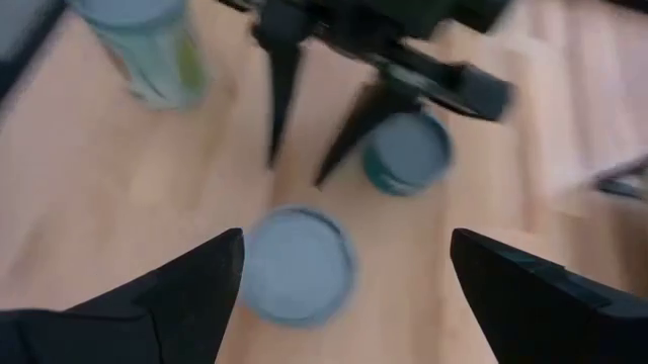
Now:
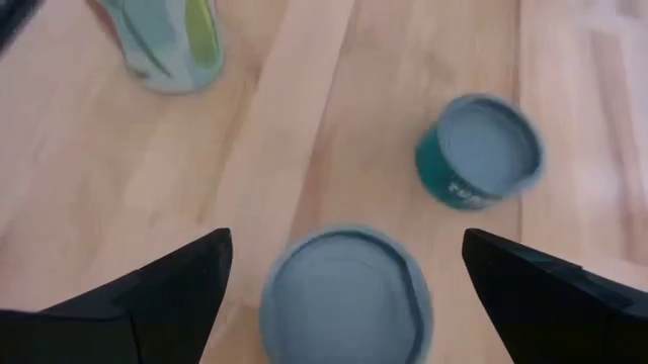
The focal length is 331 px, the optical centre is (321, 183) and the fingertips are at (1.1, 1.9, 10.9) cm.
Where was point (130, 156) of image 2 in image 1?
[132, 161]
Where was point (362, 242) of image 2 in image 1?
[308, 218]
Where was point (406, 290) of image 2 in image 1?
[339, 251]
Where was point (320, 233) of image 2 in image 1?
[275, 210]
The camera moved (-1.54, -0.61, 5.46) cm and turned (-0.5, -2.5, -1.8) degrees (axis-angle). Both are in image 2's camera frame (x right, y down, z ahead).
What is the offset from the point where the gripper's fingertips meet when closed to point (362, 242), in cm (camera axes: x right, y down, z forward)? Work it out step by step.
In image 1: (308, 218)
Lens distortion: small
Without the rotation = (308, 218) rotated by (0.5, 2.5, 1.8) degrees = (321, 215)
Disparity in x = 321 - 362 = -41 px
Pixels from centre = 321 - 321 = 0 px
Depth = (focal length * move right - pixels from centre * move ahead) / disparity = (331 * (-1.54) - 0 * 5.46) / (-41) = (-509.74 - 0) / (-41) = -509.74 / (-41) = 12.4 cm
Right of the camera = (x - centre x) * depth / focal length = (362 - 321) * 12.4 / 331 = 1.5 cm
Down from the camera = (y - centre y) * depth / focal length = (242 - 183) * 12.4 / 331 = 2.2 cm
Offset = (right, down, depth) - fingertips = (1.5, 2.2, 12.4) - (1.1, 1.9, 10.9) = (0.4, 0.3, 1.5) cm
Is that point where the fingertips would close? maybe
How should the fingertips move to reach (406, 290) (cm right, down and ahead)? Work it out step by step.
In image 1: (339, 251)
Lens distortion: small
Without the rotation = (339, 251) rotated by (0.5, 2.5, 1.8) degrees = (351, 249)
Disparity in x = 351 - 406 = -55 px
Pixels from centre = 351 - 321 = 30 px
Depth = (focal length * move right - pixels from centre * move ahead) / disparity = (331 * (-1.54) - 30 * 5.46) / (-55) = (-509.74 - 163.8) / (-55) = -673.54 / (-55) = 12.2 cm
Right of the camera = (x - centre x) * depth / focal length = (406 - 321) * 12.2 / 331 = 3.1 cm
Down from the camera = (y - centre y) * depth / focal length = (290 - 183) * 12.2 / 331 = 3.9 cm
Offset = (right, down, depth) - fingertips = (3.1, 3.9, 12.2) - (1.1, 1.9, 10.9) = (2.0, 2.0, 1.3) cm
Is that point where the fingertips would close? no
